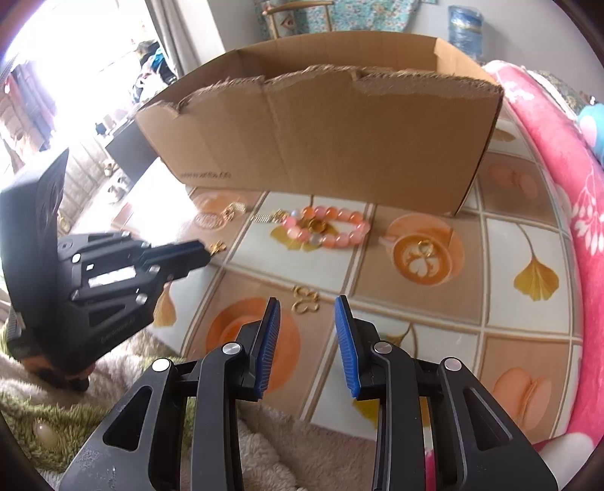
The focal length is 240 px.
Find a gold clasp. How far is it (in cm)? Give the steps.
Location: (304, 298)
Endpoints: (305, 313), (306, 287)
Span in pixels = √((306 − 305)² + (313 − 287)²) = 26 px
Actual span ≈ 1.9 cm
Depth = focal length × actual span ÷ span in pixels = 240 × 1.9 ÷ 26 = 17.5 cm
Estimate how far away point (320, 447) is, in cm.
11.7
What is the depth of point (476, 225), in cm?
16.6
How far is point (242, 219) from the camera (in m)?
0.22
